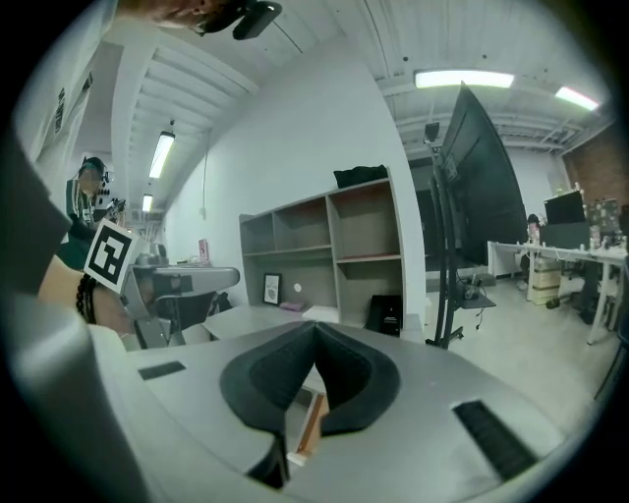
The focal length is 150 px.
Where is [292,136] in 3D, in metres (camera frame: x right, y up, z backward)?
(-0.146, 0.731, -0.834)

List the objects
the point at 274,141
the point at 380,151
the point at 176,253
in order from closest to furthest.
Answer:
1. the point at 380,151
2. the point at 274,141
3. the point at 176,253

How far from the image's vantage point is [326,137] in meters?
0.720

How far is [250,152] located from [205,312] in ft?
4.255

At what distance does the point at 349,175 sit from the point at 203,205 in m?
1.744

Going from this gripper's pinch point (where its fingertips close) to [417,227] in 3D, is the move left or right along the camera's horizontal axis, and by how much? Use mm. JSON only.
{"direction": "right", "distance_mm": 442}

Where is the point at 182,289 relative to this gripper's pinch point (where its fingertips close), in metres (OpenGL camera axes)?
(-0.142, 0.005, -0.024)

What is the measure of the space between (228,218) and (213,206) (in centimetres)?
37.3

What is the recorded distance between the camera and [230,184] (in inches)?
46.82

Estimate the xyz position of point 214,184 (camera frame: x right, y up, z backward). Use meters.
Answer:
(-1.082, 0.682, -1.355)

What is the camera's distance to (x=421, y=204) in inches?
122.63

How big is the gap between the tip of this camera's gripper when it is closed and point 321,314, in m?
0.651

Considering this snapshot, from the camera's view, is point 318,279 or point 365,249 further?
point 318,279

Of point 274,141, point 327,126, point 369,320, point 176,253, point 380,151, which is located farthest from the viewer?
point 176,253

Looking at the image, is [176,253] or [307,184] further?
[176,253]

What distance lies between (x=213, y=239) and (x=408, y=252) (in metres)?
1.667

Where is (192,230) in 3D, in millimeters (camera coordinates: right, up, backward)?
(-1719, 233, -1723)

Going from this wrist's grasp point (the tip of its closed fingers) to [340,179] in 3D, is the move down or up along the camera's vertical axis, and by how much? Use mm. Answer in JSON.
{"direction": "up", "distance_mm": 357}

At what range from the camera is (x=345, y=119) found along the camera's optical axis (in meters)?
0.659

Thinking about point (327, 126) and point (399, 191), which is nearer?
point (399, 191)

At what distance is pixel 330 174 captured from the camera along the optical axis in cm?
72.5

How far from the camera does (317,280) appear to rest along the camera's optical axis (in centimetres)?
79.2

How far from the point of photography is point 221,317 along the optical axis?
720 mm

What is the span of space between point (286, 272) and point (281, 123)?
106.1 cm

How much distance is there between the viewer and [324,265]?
76.7cm

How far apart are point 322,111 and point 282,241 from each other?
0.837 m

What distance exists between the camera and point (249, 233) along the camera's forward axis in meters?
0.955
